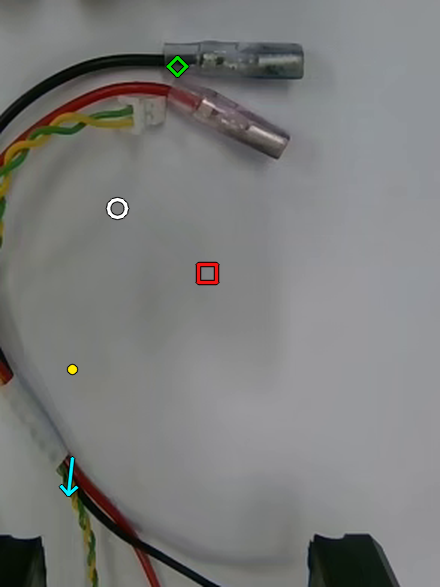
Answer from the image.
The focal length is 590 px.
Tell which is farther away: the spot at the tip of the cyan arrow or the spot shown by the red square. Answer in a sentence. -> The spot at the tip of the cyan arrow is more distant.
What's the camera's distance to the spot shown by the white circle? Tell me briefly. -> 10.9 cm, roughly.
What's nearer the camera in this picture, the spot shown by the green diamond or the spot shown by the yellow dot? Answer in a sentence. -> The spot shown by the green diamond is closer.
